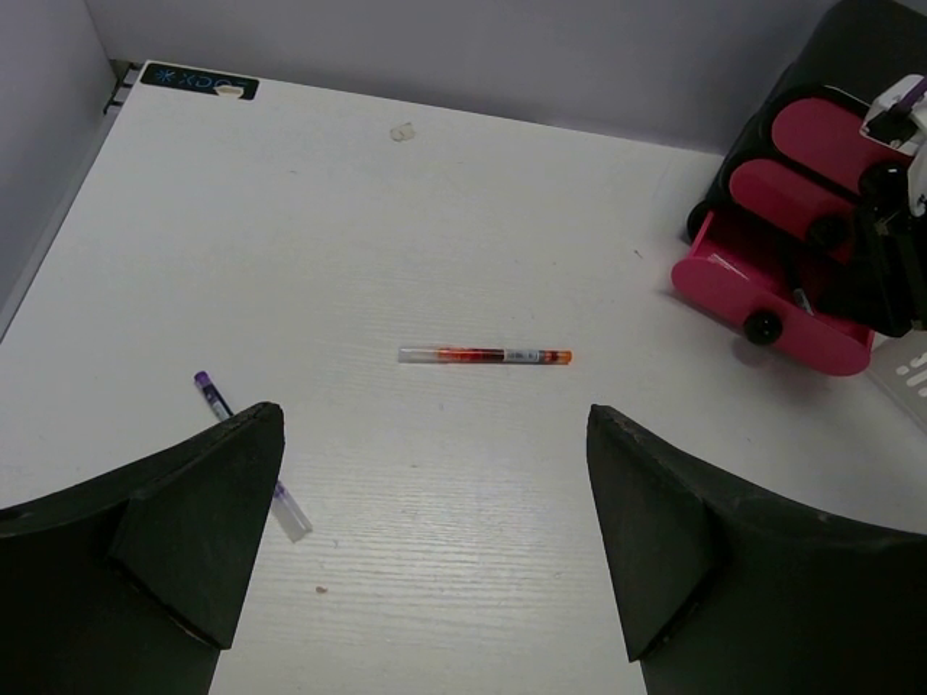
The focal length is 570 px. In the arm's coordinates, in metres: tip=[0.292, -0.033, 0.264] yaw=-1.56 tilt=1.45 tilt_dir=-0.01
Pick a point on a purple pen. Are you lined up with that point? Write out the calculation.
Purple pen: at (284, 507)
Spot straight below the gripper: (371, 588)
Error right in the image: about -0.062 m
Error up in the image: about 0.049 m
Image right, in the arm's axes = (cos(yaw), sin(yaw)) = (cos(-1.56), sin(-1.56)) = (0.011, -1.000)
Image up, in the arm's axes = (-sin(yaw), cos(yaw)) = (1.000, 0.011)
Move = error right * image right + error up * image up = -0.062 * (0.011, -1.000) + 0.049 * (1.000, 0.011) = (0.048, 0.063) m
Goal = tip + move = (0.292, -0.033) + (0.048, 0.063) = (0.340, 0.030) m
Length of the move = sqrt(0.048^2 + 0.063^2) = 0.079 m
Lined up (within 0.02 m)? 0.079 >= 0.02, so no
